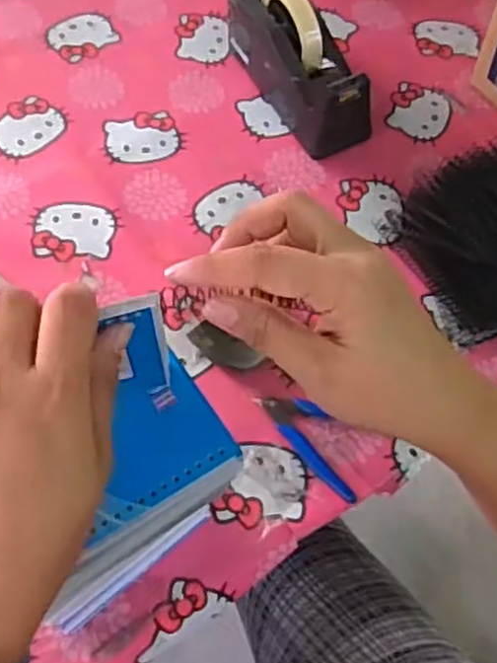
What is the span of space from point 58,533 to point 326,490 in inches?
14.78

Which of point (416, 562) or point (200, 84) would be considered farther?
point (416, 562)

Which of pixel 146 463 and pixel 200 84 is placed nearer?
pixel 146 463

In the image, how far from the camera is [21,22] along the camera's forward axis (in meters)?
0.881

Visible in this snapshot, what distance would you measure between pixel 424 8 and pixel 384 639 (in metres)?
0.734

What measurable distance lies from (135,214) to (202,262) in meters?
0.457

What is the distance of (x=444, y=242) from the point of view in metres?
0.702

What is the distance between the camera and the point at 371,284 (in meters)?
0.308

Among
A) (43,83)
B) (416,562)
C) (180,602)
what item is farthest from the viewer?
(416,562)

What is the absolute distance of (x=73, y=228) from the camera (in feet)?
2.461

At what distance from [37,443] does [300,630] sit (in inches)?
17.14

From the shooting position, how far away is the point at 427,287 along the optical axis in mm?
718

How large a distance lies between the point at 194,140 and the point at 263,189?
0.330 ft

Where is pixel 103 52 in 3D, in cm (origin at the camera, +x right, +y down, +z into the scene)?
(-17.3, -33.3, 86.6)

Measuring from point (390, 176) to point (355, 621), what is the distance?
0.444 metres

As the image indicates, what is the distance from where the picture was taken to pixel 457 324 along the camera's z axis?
2.268ft

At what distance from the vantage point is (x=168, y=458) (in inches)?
14.69

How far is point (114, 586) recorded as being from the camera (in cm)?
58.1

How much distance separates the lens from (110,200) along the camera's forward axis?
0.765 meters

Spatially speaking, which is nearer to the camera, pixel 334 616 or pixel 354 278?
pixel 354 278

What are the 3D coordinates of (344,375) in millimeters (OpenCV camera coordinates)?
(42, 19, 315)

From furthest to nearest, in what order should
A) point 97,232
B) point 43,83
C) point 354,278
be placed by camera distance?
point 43,83, point 97,232, point 354,278

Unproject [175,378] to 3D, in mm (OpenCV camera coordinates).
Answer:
(-38, 24, 388)
